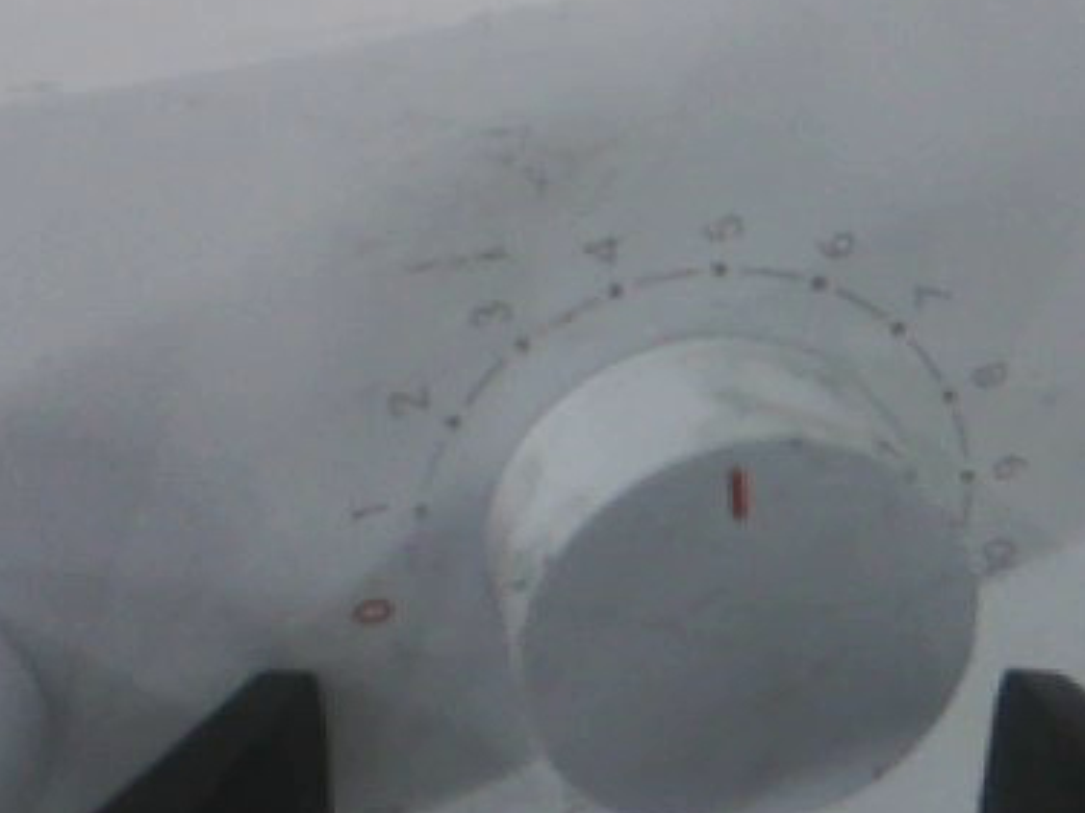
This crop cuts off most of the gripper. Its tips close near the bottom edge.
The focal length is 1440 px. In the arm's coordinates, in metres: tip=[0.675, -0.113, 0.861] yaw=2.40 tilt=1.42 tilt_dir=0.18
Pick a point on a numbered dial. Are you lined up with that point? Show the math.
Numbered dial: at (734, 606)
Where the gripper would land if lowered vertically: (660, 775)
Offset right in the image ≈ -0.009 m, ignoring height (the point only appears right of the landing spot because of the viewpoint)
Offset up in the image ≈ 0.017 m
Image right, in the arm's axes = (cos(yaw), sin(yaw)) = (cos(2.40), sin(2.40)) = (-0.737, 0.675)
Image up, in the arm's axes = (-sin(yaw), cos(yaw)) = (-0.675, -0.737)
Move = offset right × image right + offset up × image up = -0.009 × (-0.737, 0.675) + 0.017 × (-0.675, -0.737) = (-0.005, -0.019) m
Goal = tip + move = (0.675, -0.113) + (-0.005, -0.019) = (0.670, -0.132) m
Length of the move = √((-0.005)² + (-0.019)²) = 0.01965 m
Lined up (within 0.02 m)? 0.01965 < 0.02, so yes
